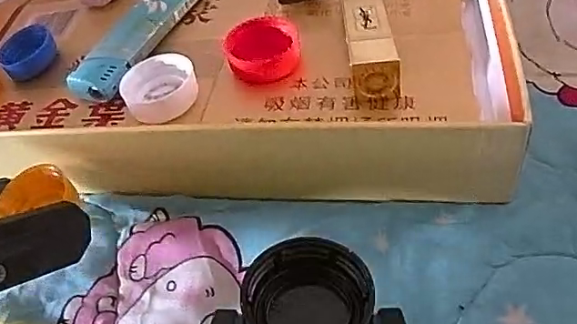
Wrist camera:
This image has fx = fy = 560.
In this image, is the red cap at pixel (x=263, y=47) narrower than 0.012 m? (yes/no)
no

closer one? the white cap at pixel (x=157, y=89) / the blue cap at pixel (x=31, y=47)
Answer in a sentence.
The white cap sits closer.

